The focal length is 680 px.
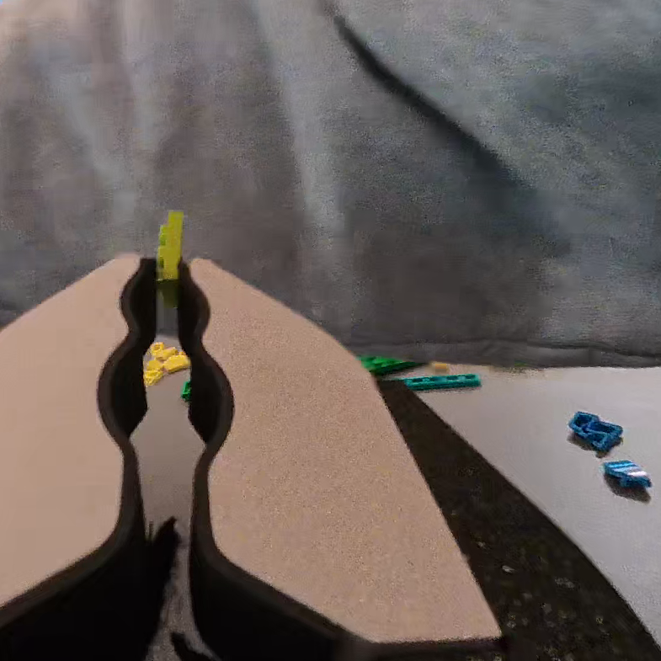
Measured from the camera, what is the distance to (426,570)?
75 mm

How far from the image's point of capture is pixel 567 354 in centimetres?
18.3

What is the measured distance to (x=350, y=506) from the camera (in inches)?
3.14

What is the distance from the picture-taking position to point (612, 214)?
0.504ft

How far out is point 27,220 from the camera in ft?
0.557

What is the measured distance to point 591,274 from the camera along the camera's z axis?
16.5 centimetres

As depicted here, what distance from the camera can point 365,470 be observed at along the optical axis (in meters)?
0.085

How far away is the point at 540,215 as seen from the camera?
15.8 cm

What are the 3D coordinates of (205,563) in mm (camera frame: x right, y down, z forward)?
(-14, 24, 70)

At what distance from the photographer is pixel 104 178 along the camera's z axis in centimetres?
16.4
